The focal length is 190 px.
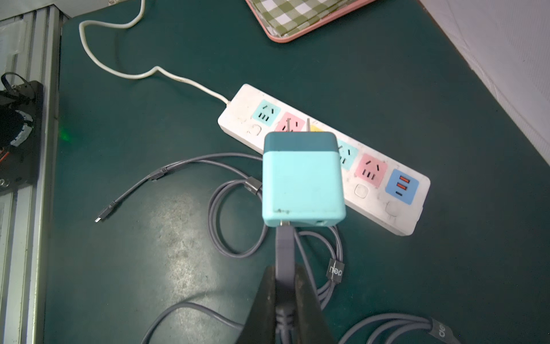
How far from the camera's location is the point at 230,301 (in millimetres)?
247

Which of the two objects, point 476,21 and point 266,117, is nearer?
point 266,117

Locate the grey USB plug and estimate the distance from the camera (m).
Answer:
[284,247], 0.088 m

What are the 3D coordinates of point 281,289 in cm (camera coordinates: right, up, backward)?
(0.0, -4.8, -8.2)

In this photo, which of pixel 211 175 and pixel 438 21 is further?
pixel 438 21

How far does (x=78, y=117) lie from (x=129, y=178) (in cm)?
16.7

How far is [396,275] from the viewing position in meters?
0.250

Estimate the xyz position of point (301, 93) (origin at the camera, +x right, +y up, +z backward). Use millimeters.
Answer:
(35, 124, -346)

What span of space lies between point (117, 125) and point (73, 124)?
85 mm

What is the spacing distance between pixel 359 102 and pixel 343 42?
0.132m

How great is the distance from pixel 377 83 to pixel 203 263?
39.2 centimetres

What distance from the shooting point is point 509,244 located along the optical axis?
25.6 cm

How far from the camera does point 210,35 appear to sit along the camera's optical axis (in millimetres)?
399

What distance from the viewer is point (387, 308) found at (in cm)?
23.9

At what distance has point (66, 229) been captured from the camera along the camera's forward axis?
28.7 cm

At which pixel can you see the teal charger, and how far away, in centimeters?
[302, 178], 9.4 centimeters

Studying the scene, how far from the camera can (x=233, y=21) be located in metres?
0.412

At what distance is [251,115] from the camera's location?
0.982ft
